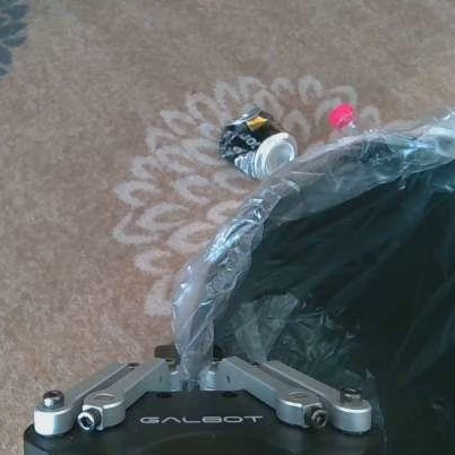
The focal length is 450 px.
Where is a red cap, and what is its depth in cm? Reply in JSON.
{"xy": [341, 117], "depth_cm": 58.1}
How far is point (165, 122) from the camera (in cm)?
60.9
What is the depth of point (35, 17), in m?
0.683
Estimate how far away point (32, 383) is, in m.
0.461
